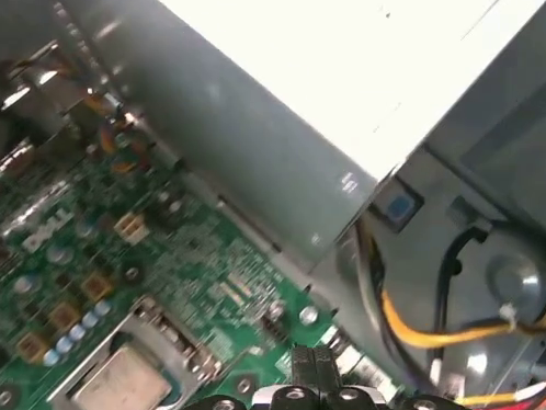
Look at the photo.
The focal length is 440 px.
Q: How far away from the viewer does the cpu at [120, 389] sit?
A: Its depth is about 19.3 centimeters.
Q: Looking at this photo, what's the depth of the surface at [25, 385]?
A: The surface at [25, 385] sits about 19.9 centimeters away.
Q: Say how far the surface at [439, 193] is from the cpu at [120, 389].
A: I'd say 18.6 centimeters.
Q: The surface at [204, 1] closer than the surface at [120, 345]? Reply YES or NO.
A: YES.
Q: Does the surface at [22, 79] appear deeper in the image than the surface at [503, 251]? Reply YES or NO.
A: NO.
